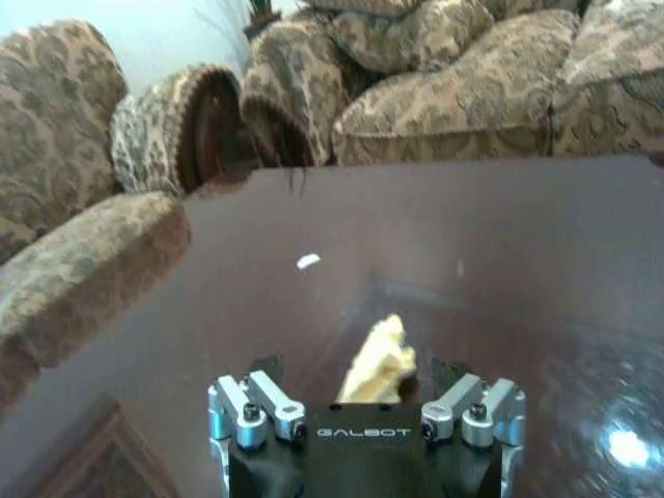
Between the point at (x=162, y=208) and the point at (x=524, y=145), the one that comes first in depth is the point at (x=524, y=145).
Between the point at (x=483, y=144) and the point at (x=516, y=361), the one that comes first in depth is the point at (x=516, y=361).
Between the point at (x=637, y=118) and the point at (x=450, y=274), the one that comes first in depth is the point at (x=450, y=274).
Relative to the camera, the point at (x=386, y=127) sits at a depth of 0.867 m.
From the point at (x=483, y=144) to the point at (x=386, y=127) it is 0.243 m.
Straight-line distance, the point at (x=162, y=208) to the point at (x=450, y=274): 0.971 m.
